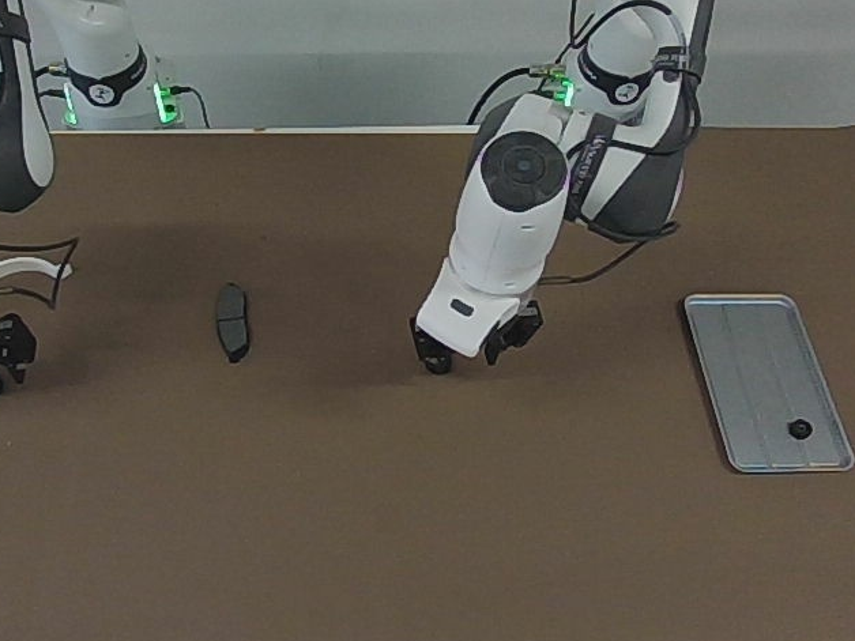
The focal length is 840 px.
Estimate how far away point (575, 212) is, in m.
0.741
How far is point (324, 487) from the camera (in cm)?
91.8
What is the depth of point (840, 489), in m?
0.928
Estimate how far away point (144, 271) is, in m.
1.091
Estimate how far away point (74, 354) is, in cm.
101.0
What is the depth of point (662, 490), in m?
0.924
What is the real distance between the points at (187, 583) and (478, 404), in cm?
37.7
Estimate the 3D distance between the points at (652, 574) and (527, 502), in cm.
14.5
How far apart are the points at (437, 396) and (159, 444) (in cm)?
32.4
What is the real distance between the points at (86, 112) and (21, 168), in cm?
63.0
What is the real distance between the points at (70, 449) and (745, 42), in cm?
172.4
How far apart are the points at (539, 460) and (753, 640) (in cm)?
27.0
